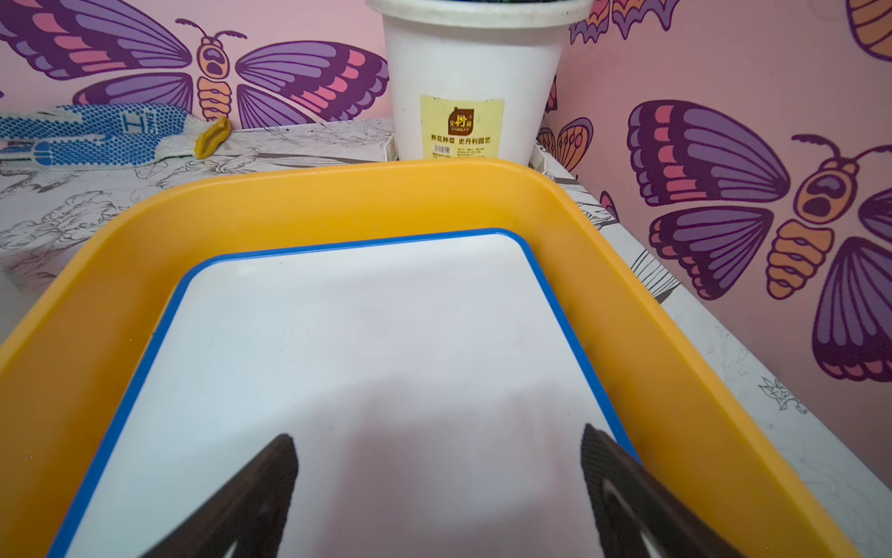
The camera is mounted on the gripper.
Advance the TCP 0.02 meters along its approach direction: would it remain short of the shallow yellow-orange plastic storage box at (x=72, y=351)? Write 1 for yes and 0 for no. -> 1
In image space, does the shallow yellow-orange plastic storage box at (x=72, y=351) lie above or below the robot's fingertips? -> above
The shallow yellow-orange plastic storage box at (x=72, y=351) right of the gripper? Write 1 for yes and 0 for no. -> 0
